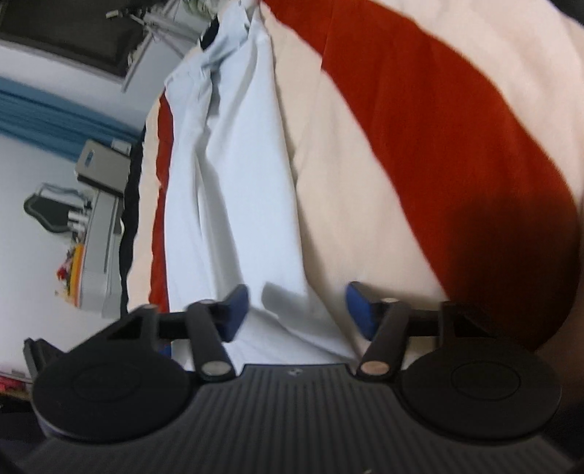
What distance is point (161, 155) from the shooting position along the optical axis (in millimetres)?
495

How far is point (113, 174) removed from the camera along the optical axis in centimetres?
123.5

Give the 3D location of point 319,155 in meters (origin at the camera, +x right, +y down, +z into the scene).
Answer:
(0.016, -0.050, 0.186)

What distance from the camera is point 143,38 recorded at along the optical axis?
49.42 inches

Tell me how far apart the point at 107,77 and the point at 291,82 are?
6.298ft

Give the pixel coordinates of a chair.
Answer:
(47,211)

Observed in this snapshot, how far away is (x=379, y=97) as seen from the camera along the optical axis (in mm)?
162

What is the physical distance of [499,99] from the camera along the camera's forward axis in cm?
10.6

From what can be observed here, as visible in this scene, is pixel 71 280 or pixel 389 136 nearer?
pixel 389 136

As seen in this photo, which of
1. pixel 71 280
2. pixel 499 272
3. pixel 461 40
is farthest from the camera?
pixel 71 280

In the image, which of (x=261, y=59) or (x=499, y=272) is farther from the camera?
(x=261, y=59)

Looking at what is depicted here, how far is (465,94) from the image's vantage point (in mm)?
121

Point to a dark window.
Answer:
(69, 28)

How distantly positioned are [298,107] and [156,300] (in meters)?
0.322

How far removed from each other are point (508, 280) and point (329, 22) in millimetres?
276

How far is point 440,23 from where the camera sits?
132 millimetres

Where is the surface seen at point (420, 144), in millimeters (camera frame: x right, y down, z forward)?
(71, -47, 138)

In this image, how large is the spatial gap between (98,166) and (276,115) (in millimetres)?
1444

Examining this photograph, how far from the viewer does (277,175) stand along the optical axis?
19.7cm
